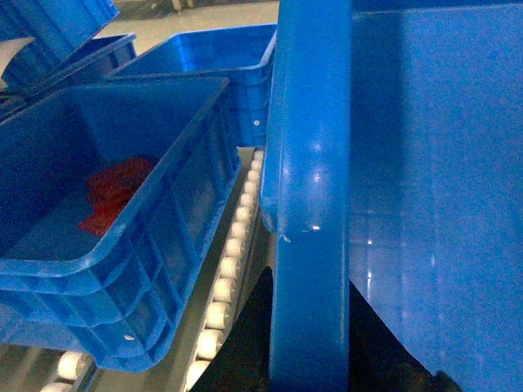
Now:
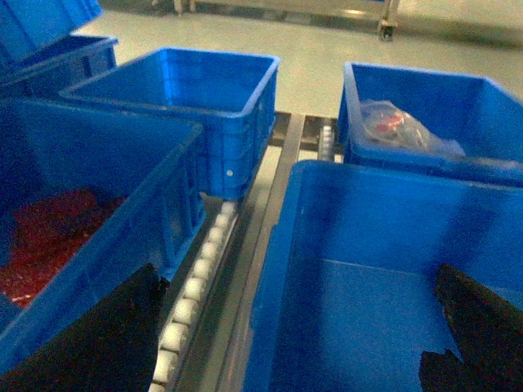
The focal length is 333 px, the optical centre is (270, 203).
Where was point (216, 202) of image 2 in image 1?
[248, 152]
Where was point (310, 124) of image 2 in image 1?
hidden
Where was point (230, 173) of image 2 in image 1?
[257, 123]
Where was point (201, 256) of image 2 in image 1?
[245, 192]
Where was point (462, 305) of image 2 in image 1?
on the gripper
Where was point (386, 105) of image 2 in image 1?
hidden
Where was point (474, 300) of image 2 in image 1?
on the gripper
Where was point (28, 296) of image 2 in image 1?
hidden
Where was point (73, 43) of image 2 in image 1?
[97, 45]
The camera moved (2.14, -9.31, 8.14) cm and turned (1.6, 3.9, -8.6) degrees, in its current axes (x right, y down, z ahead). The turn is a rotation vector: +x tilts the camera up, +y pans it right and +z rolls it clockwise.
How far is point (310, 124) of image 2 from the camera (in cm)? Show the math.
Match in image 1: hidden, so can't triangulate
Depth: about 90.3 cm
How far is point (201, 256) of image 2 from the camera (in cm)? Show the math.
Match in image 1: (245, 192)
Lens distortion: small
Corrected for the turn = (245, 192) rotated by (-1.6, -3.9, 8.6) degrees = (223, 196)
Parallax in y = 196 - 256 = -60 px
Pixels from centre = 196 - 203 = -7 px
Depth = (focal length * move down - pixels from centre * move ahead) / parallax = (333 * (-9.31) - (-7) * 8.14) / (-60) = (-3100.23 - (-56.98)) / (-60) = -3043.25 / (-60) = 50.7 cm
